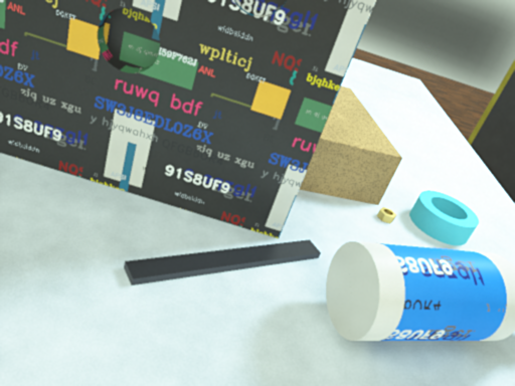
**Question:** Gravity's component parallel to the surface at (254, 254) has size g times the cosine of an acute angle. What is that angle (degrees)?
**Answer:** 90

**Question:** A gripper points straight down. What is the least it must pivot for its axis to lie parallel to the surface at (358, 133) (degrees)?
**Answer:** 90

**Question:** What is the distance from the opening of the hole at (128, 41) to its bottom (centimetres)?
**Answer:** 1.1

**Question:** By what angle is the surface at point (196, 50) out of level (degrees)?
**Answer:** 90

